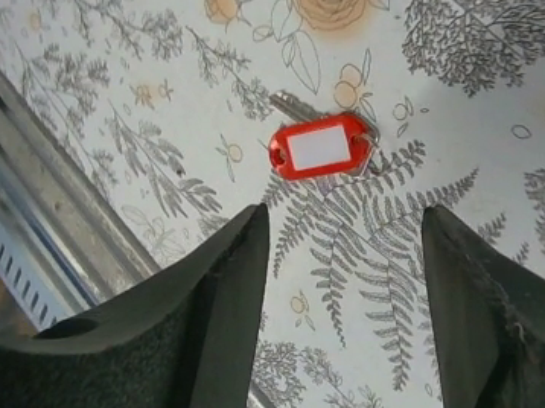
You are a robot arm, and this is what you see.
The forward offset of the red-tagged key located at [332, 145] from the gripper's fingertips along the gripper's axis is 0.069 meters.
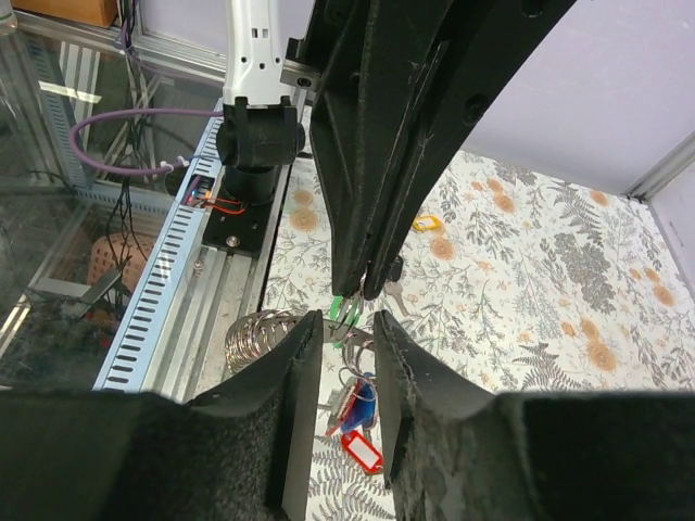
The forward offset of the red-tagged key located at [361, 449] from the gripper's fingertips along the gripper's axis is 0.049 meters.
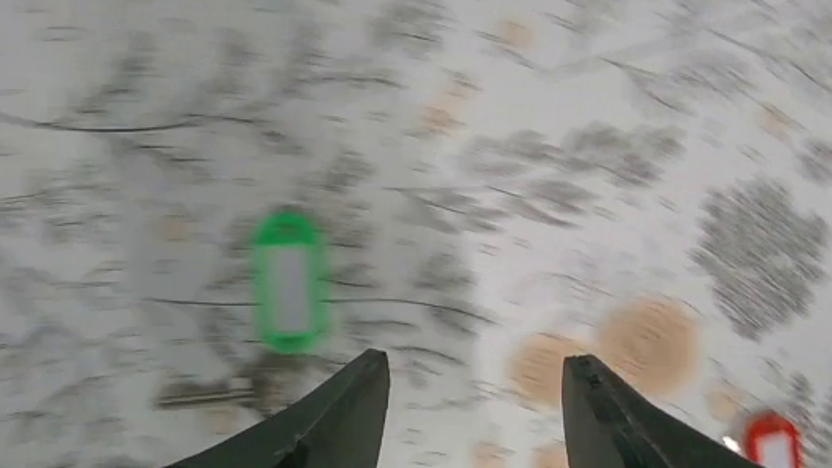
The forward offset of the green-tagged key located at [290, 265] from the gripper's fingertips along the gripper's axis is 0.064 meters.
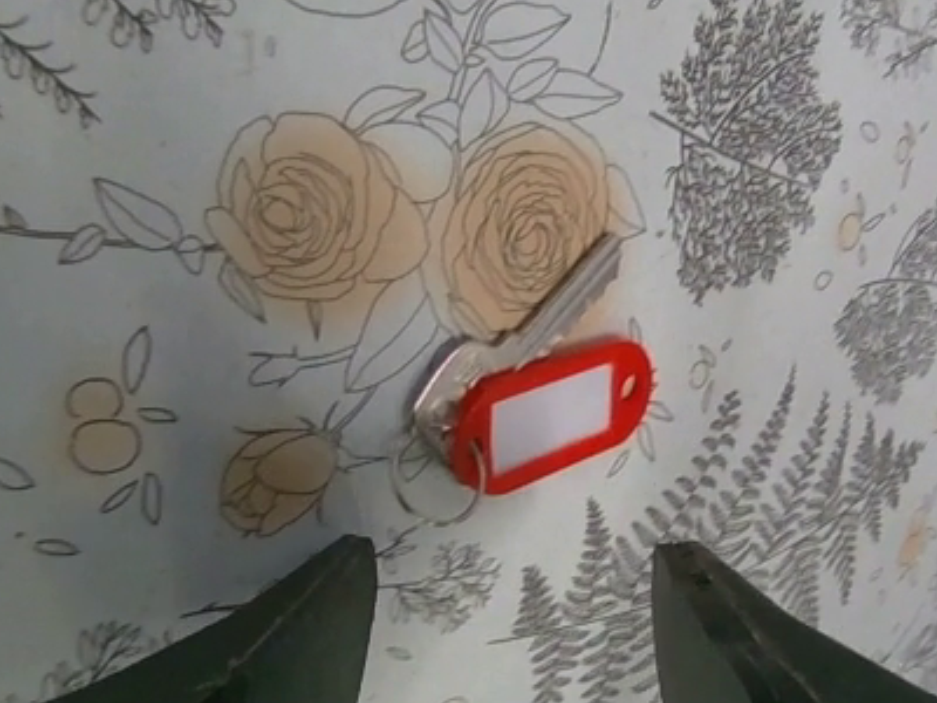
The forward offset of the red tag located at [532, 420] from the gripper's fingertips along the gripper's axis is 0.028 meters.
